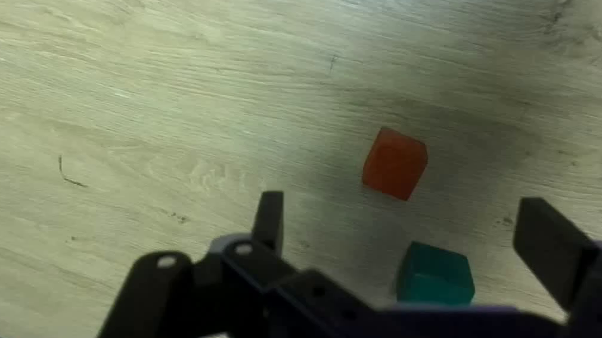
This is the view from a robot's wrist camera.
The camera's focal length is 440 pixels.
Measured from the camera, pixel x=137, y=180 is 0.427 m away.
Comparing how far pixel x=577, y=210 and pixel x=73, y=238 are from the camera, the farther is pixel x=73, y=238.
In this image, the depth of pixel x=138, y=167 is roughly 0.421 m.
